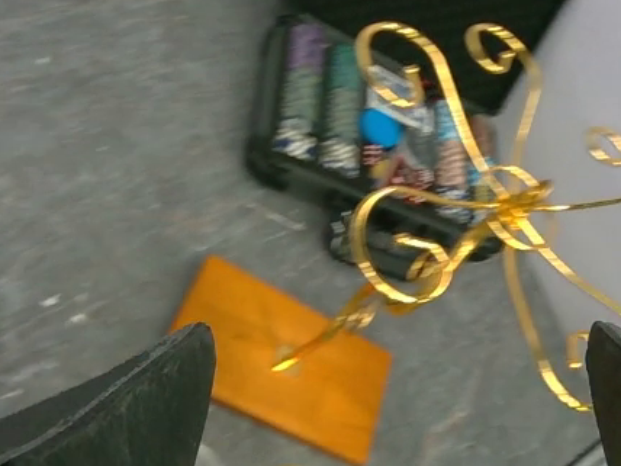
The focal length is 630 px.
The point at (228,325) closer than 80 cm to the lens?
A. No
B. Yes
B
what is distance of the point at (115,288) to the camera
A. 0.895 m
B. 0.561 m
B
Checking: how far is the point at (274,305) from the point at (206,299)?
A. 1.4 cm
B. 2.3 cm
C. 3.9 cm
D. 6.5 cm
D
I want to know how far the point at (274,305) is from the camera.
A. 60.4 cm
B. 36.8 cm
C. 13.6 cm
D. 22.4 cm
A
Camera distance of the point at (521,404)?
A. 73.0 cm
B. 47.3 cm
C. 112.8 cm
A
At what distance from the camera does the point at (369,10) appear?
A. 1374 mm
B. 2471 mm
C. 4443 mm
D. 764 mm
D
